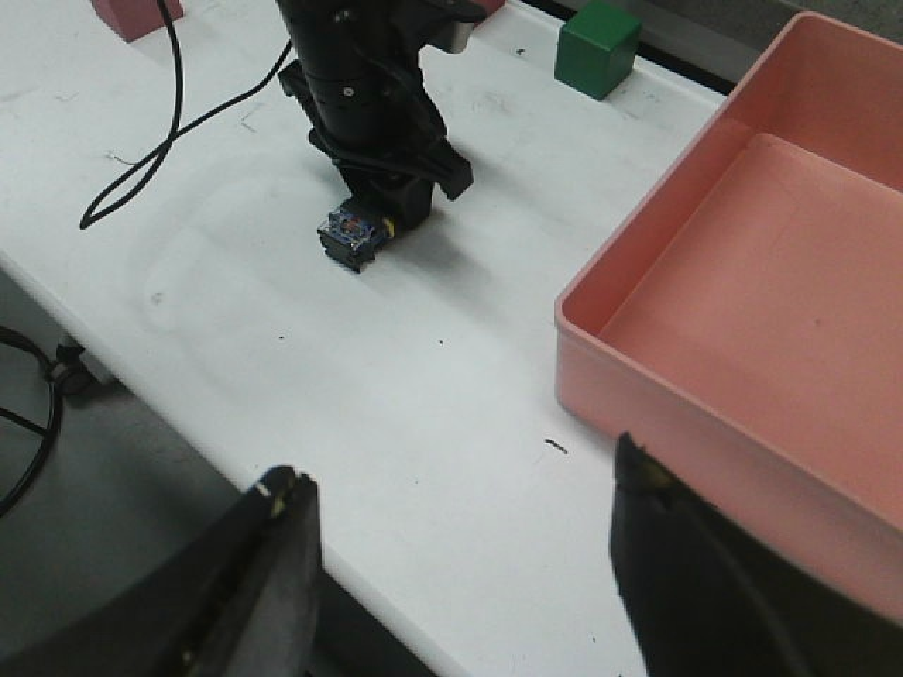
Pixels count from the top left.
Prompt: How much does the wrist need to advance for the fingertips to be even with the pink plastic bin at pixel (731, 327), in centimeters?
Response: 32.9 centimeters or so.

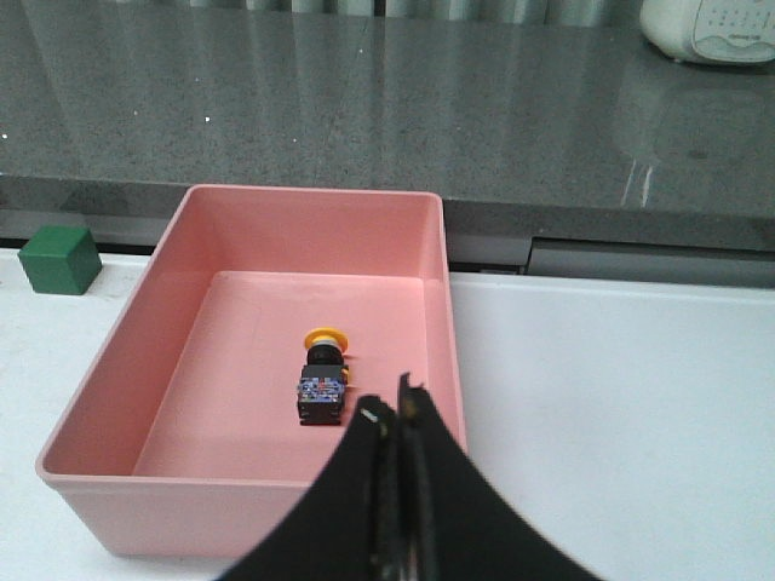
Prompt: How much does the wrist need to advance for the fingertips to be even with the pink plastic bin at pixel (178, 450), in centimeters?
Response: 27.8 centimeters or so.

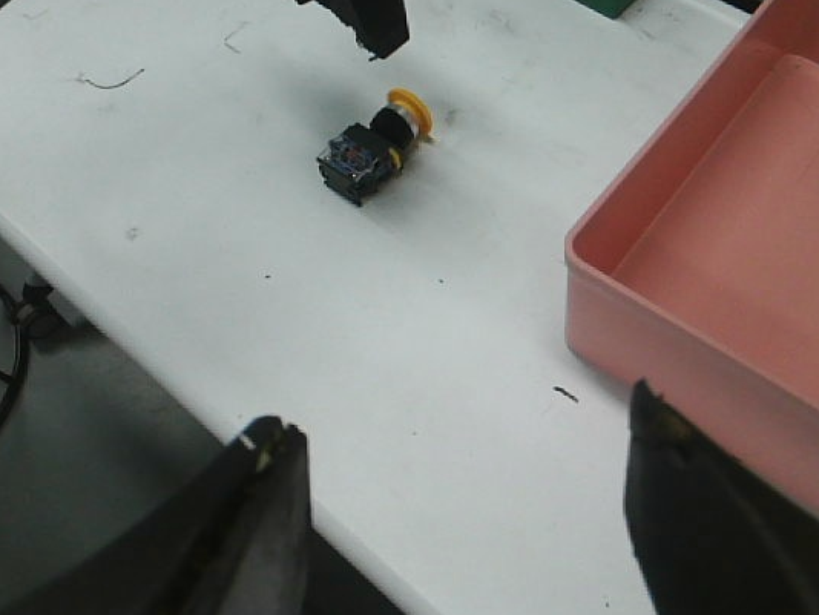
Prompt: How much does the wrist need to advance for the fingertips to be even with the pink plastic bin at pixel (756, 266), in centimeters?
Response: 32.9 centimeters or so.

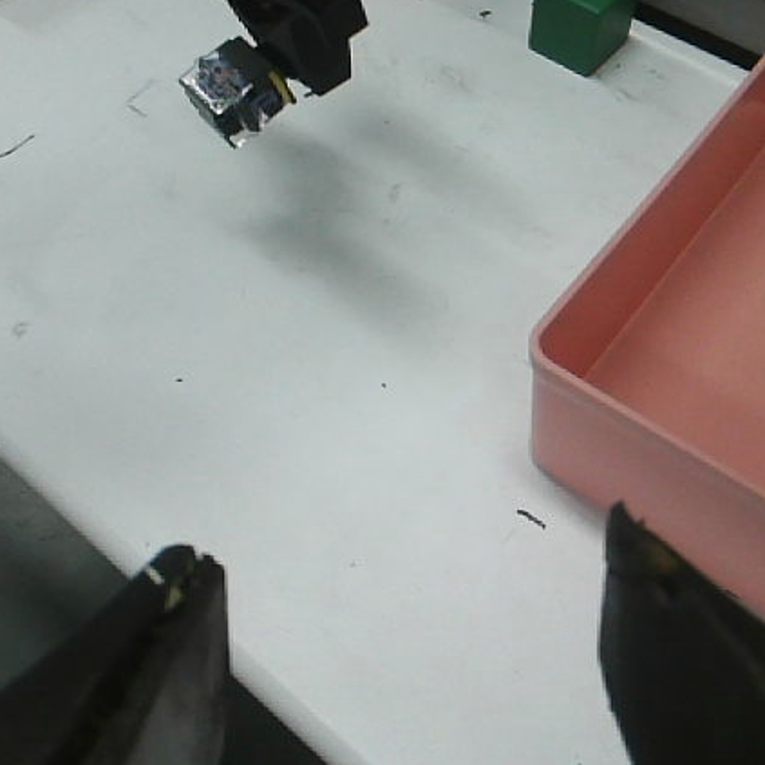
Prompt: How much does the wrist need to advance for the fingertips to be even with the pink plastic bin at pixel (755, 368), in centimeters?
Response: 33.1 centimeters or so.

